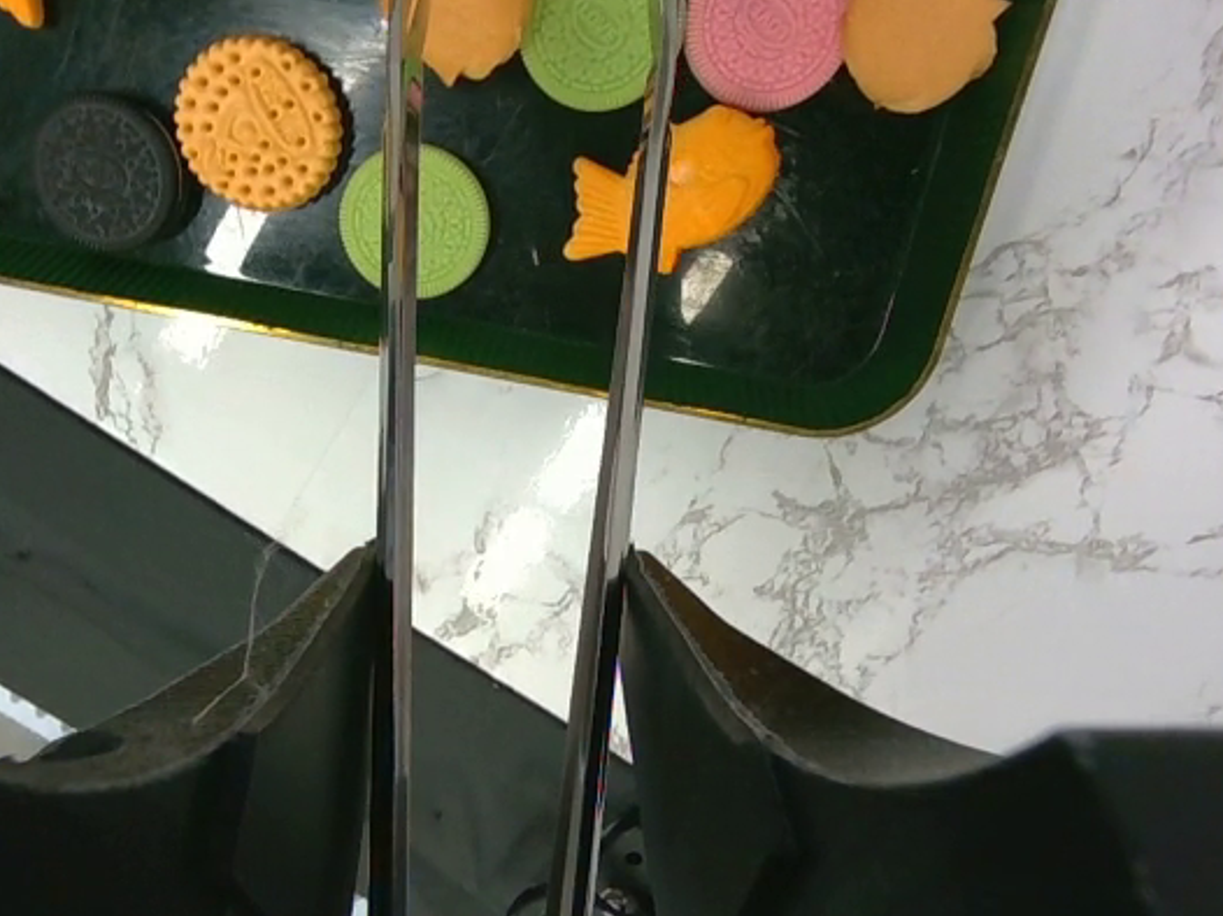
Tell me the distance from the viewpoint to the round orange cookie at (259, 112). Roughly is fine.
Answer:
roughly 256 mm
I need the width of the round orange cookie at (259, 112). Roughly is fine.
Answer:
roughly 48 mm
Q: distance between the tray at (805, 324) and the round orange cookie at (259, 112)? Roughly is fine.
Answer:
roughly 170 mm
